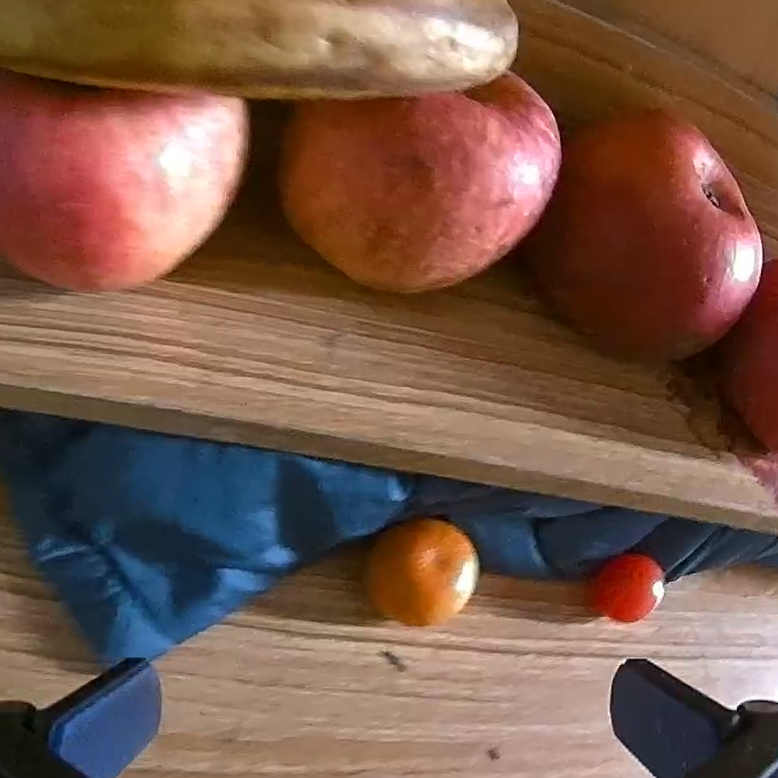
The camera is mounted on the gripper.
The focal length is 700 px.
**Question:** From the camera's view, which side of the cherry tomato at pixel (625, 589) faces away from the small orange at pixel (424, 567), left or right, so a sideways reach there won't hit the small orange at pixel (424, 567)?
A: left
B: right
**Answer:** B

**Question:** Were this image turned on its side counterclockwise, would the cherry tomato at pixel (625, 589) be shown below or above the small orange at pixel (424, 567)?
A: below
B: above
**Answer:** B

